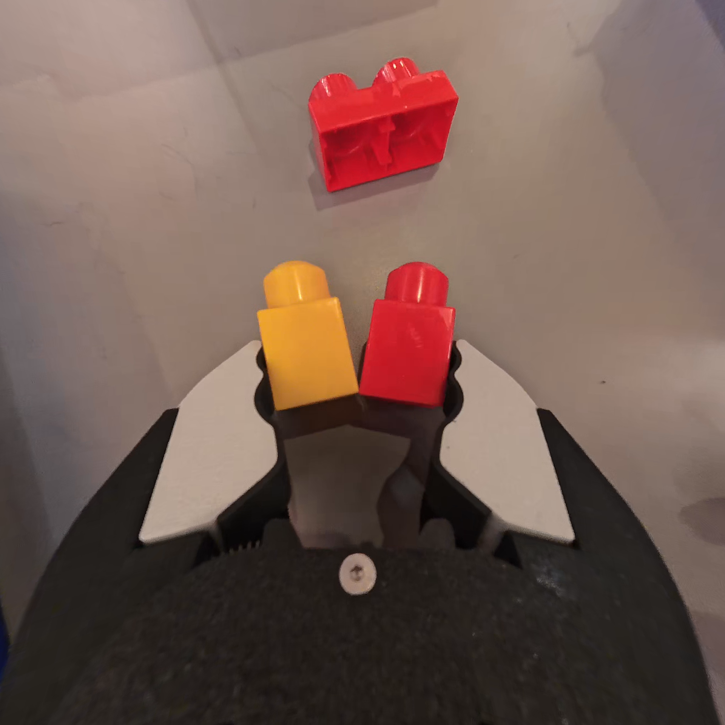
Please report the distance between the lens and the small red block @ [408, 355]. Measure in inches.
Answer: roughly 4.5in
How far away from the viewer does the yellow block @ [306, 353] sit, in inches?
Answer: roughly 4.5in
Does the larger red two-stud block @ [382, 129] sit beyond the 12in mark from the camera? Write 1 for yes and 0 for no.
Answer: 0
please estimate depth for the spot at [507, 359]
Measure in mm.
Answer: roughly 149mm
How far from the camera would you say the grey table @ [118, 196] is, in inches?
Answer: roughly 6.1in
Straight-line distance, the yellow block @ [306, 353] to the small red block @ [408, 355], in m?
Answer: roughly 0.039m
